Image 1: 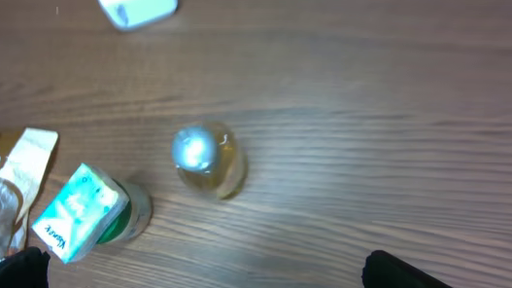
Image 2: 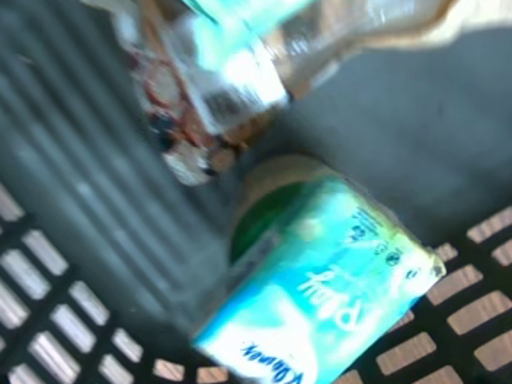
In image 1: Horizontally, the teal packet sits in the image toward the left.
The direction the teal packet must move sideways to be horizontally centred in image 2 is left.
